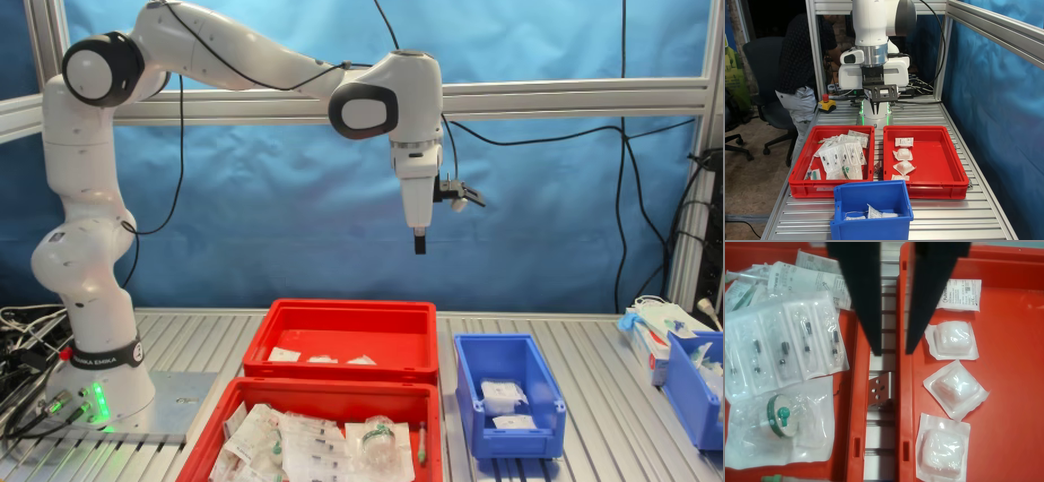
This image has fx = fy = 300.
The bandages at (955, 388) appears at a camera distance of 424mm.
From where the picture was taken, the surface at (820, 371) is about 451mm away.
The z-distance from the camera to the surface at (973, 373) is 473mm.
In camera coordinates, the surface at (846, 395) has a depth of 447mm.
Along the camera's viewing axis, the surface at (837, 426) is 423mm out.
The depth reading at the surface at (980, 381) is 467mm.
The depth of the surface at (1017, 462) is 410mm.
